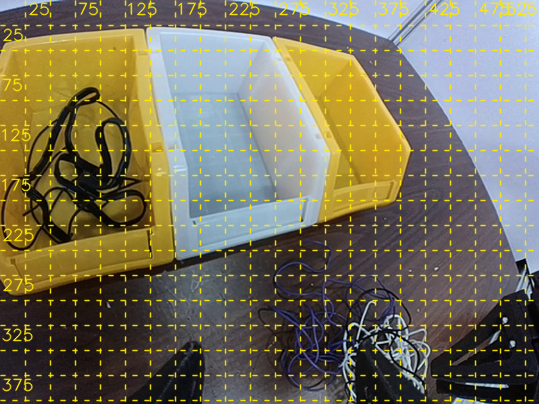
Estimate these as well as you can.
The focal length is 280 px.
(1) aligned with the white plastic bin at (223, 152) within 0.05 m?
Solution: no
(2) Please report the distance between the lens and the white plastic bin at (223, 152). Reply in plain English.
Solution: The camera's distance to the white plastic bin at (223, 152) comes out to 0.261 m.
